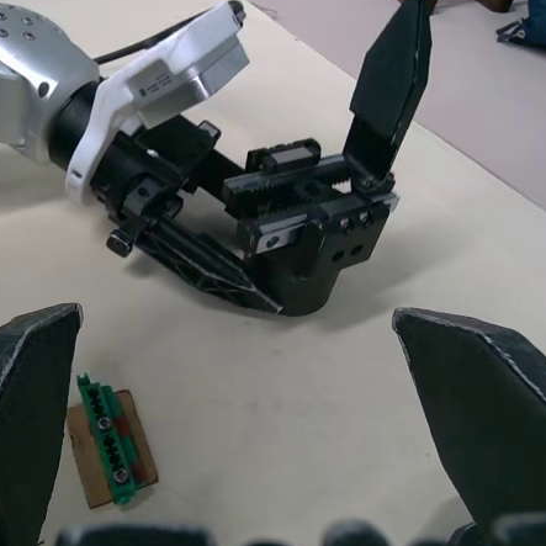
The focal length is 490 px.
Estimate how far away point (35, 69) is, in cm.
22.4
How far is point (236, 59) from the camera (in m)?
0.19
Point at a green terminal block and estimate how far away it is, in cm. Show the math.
Location: (122, 465)
Opposite edges: (95, 383), (131, 497)
Apparent size = √((131 - 95)² + (497 - 383)²) = 120 px
Actual size ≈ 4.5 cm
Distance = focal length · actual size / apparent size = 490 · 4.5 / 120 = 18.4 cm
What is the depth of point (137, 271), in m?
0.25
